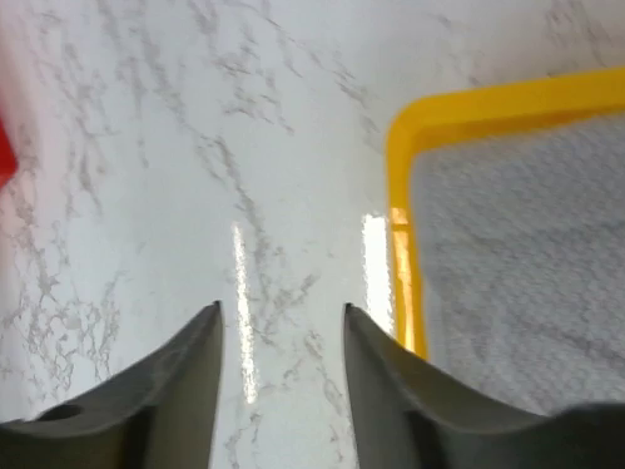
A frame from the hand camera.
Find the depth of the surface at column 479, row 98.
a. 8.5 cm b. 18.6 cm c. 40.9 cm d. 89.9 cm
b.
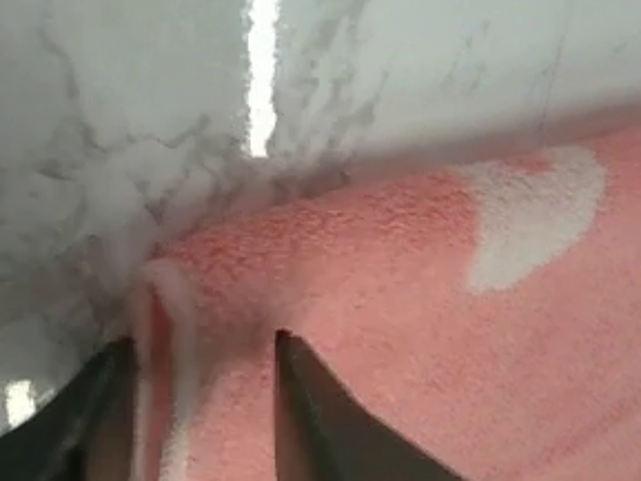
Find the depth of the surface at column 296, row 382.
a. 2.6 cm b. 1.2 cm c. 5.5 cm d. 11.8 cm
d.
